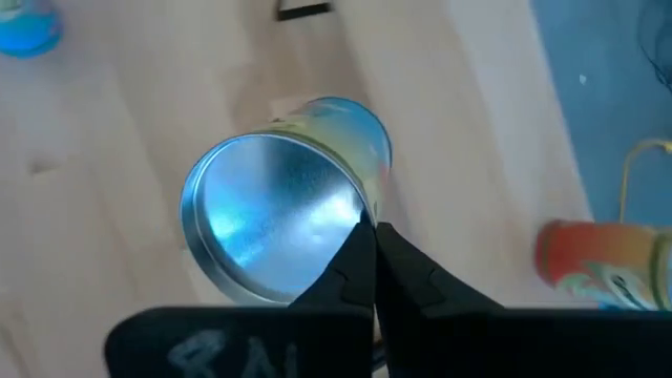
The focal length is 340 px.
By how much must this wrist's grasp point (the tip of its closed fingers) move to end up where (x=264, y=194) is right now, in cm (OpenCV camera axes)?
(-3.6, -1.6, 1.2)

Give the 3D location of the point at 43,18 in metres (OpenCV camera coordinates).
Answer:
(-0.252, -0.145, 0.292)

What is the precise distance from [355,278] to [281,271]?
0.063 m

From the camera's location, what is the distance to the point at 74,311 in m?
0.321

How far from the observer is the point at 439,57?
292 millimetres

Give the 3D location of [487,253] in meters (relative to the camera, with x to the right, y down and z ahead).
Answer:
(0.132, 0.058, 0.298)

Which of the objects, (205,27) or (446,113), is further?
(205,27)

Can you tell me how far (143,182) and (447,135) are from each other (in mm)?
298

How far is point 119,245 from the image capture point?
1.101 ft

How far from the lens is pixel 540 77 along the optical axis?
1.077 ft

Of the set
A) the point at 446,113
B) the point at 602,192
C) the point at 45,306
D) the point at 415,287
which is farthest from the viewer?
the point at 602,192

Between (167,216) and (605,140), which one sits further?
(605,140)

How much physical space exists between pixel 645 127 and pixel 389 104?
2.325m

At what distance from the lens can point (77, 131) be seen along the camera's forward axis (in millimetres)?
329

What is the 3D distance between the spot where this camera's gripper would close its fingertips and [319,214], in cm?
2.2

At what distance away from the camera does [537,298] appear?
0.313 m

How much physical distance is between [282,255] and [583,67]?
2161mm

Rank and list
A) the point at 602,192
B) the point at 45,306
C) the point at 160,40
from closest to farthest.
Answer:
the point at 45,306
the point at 160,40
the point at 602,192

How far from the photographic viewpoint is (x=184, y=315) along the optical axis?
3.5cm

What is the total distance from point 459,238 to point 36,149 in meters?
0.394

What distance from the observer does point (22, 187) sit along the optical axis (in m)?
0.313

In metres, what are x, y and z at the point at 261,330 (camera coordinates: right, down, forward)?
(-0.008, 0.014, 0.034)

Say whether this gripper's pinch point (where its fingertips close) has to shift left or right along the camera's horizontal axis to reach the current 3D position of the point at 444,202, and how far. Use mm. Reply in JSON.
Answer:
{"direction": "right", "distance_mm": 80}

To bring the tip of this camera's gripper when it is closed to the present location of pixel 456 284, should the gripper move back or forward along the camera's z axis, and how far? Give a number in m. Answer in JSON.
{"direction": "back", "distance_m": 0.041}

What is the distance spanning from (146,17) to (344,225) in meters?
0.363

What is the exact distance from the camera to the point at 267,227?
124mm

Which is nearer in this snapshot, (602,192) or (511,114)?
(511,114)
